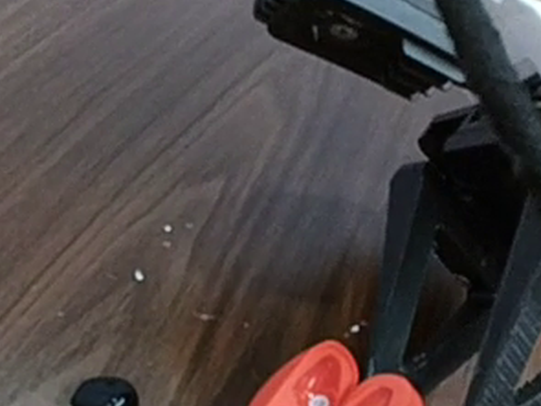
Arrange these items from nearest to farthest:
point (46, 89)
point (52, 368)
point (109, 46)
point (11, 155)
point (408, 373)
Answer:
point (52, 368) → point (408, 373) → point (11, 155) → point (46, 89) → point (109, 46)

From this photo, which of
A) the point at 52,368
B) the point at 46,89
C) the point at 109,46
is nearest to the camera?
the point at 52,368

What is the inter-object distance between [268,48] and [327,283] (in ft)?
0.434

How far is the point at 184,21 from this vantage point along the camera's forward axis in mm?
288

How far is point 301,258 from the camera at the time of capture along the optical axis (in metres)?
0.220

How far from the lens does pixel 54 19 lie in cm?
25.9

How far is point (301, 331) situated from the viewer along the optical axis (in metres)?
0.200

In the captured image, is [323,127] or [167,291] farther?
[323,127]

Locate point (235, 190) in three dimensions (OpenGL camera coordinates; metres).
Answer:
(-0.013, 0.005, -0.229)

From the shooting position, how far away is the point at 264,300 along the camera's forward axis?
0.203 meters

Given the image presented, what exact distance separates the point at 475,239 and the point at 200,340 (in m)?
0.092

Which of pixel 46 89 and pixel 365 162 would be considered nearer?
pixel 46 89

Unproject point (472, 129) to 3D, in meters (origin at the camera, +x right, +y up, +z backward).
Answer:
(0.063, 0.024, -0.187)

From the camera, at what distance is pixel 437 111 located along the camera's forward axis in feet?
1.031

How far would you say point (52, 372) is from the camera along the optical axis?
0.162 metres

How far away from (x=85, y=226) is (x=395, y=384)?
0.110 meters

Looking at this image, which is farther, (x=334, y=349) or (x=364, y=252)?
(x=364, y=252)

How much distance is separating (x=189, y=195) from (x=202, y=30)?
105mm

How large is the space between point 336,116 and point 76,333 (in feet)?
0.517

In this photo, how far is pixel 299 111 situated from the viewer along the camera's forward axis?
0.894 ft

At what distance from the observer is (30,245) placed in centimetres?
18.5

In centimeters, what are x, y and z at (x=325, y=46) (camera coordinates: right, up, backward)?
(1.5, 4.2, -16.4)

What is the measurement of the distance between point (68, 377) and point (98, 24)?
0.168 meters
